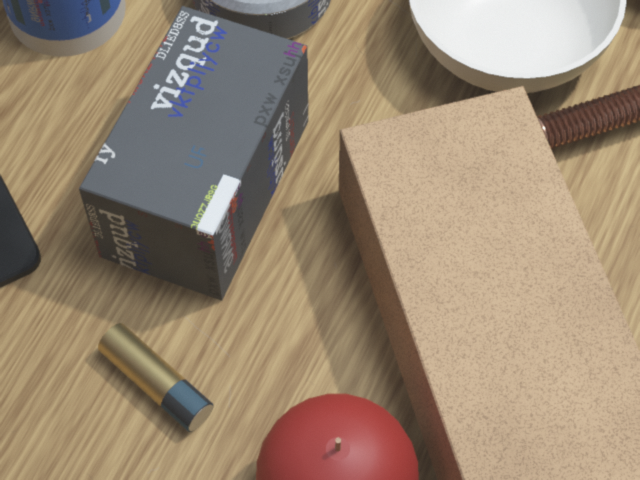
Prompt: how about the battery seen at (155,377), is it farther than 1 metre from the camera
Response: No

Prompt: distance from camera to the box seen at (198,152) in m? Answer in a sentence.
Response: The box seen at (198,152) sits about 0.663 metres away.

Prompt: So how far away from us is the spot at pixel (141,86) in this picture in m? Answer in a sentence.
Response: I'd say 0.682 metres.

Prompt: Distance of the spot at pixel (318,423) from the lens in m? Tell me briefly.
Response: About 0.597 metres from the camera.

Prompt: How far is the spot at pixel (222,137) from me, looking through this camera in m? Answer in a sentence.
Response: It's about 0.667 metres away.

